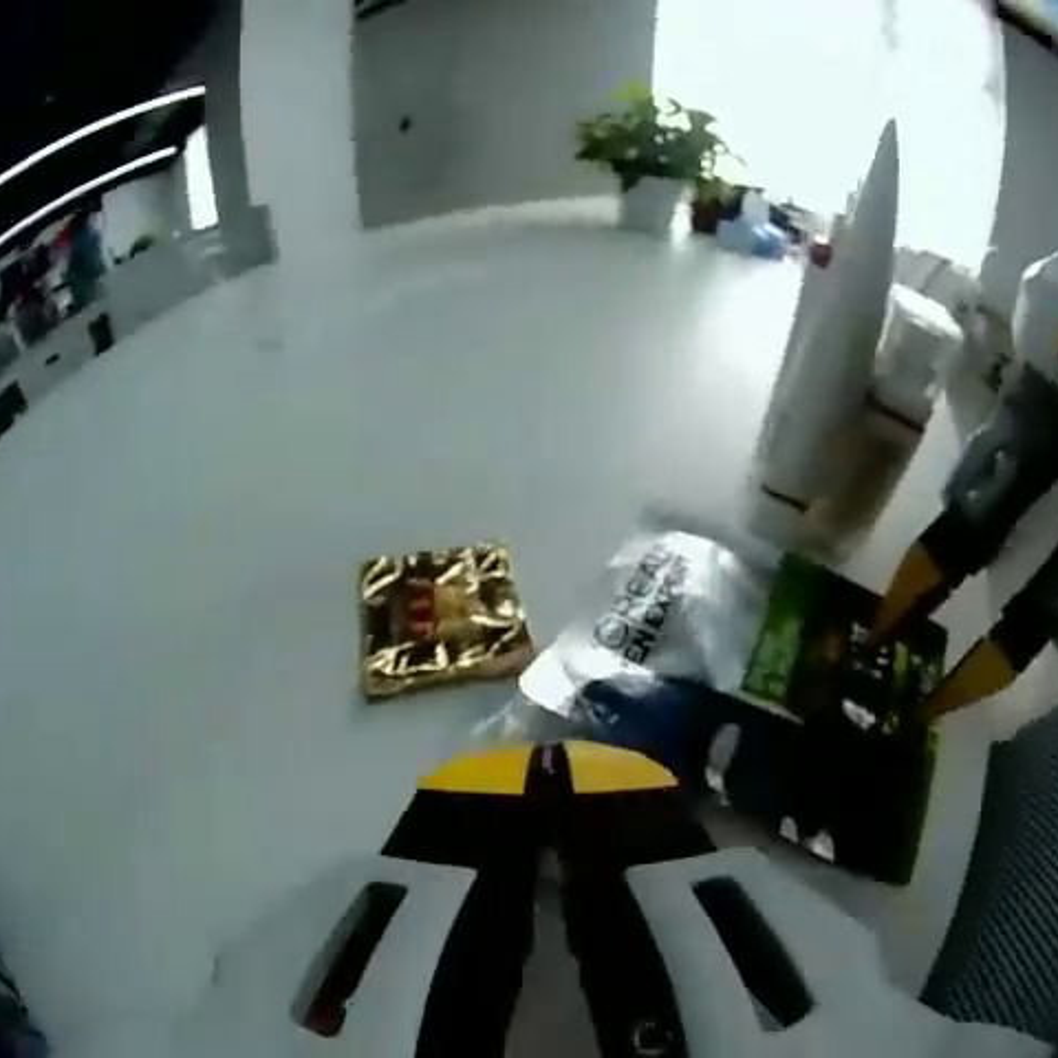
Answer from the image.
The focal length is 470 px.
**The gold sachet — how wide is it in reality (centimeters)? Just the number.**
6.1

**Nearer to camera: the pouch, or the tall white tube?**
tall white tube

**I'd like the distance from the camera to the gold sachet. Measure in centimeters. Just the number.**
17.0

